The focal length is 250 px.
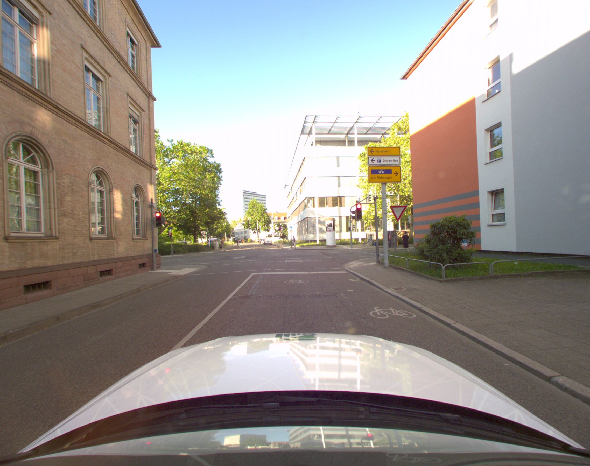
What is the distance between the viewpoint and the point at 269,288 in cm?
773

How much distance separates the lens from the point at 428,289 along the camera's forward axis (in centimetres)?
679

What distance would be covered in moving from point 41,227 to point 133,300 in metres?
3.71

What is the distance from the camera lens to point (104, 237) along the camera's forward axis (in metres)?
10.5

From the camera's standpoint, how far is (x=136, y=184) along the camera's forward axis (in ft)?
42.4

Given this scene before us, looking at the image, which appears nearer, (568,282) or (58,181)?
(568,282)

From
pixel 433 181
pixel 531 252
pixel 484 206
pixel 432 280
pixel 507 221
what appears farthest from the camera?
pixel 433 181

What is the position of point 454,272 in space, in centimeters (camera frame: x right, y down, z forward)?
(495, 121, 783)

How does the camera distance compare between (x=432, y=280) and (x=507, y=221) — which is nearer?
(x=432, y=280)

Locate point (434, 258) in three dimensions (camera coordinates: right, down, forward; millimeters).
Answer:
(5132, 910, 9291)

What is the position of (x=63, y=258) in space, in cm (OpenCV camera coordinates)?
(-750, 83, 807)

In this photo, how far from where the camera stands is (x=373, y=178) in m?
11.2

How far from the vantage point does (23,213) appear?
702 cm

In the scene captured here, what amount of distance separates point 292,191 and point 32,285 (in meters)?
69.5

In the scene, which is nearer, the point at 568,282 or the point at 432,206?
the point at 568,282

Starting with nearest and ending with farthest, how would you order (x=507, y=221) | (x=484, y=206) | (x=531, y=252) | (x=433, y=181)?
(x=531, y=252), (x=507, y=221), (x=484, y=206), (x=433, y=181)

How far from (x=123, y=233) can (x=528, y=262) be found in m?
16.1

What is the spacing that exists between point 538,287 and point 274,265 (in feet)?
34.8

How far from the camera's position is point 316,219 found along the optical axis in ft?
156

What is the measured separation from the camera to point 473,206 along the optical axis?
12.3 metres

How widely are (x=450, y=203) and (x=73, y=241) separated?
17.0 metres

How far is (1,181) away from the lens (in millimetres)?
6259

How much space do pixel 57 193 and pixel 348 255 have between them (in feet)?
55.2
